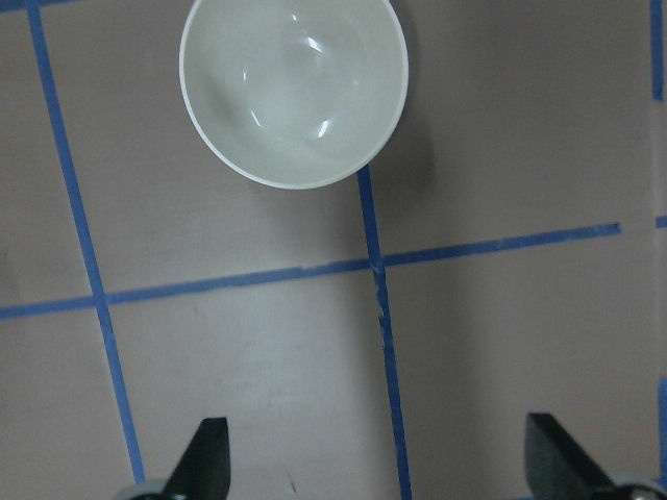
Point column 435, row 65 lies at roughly 0.385 meters from the camera.
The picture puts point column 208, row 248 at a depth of 0.408 meters.
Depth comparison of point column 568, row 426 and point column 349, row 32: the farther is point column 568, row 426.
